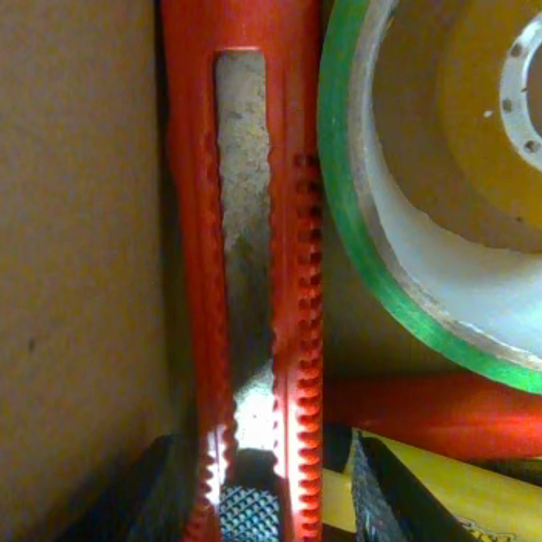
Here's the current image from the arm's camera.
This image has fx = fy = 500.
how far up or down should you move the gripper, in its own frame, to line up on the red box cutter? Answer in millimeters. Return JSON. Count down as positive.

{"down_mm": -74}

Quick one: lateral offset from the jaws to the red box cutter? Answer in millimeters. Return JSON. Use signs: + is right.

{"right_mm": -9}

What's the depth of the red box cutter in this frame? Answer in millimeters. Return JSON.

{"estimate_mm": 80}

